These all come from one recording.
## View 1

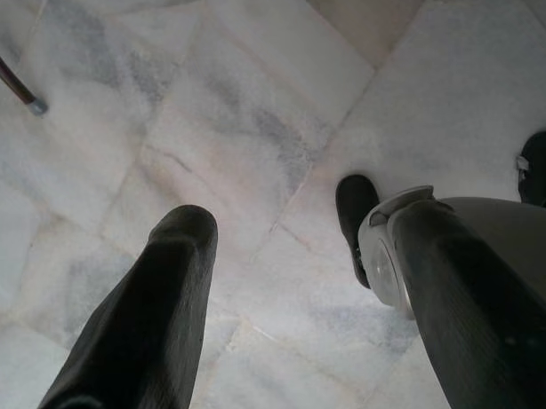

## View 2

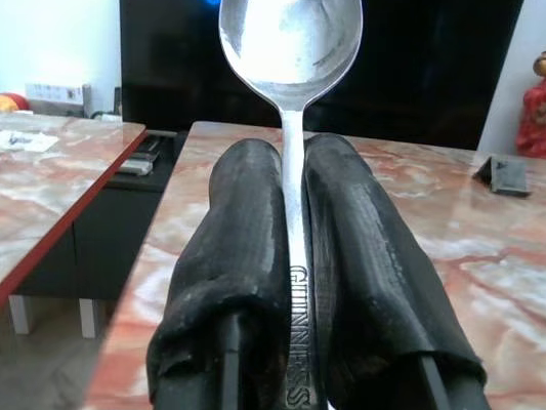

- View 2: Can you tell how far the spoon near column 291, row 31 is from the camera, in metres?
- Around 0.117 m
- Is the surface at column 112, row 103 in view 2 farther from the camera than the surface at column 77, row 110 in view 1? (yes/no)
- Yes
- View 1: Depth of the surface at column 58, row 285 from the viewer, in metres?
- Around 0.701 m
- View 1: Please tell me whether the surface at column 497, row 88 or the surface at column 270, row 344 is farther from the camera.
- The surface at column 270, row 344
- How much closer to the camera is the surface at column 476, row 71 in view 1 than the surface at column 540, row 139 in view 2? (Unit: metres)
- 0.727 m
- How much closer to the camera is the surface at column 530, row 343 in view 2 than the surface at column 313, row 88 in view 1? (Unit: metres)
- 0.261 m
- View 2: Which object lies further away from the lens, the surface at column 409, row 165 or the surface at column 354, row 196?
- The surface at column 409, row 165
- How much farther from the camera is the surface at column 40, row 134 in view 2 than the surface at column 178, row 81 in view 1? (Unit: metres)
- 0.108 m
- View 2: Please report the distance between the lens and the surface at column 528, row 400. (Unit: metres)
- Around 0.263 m
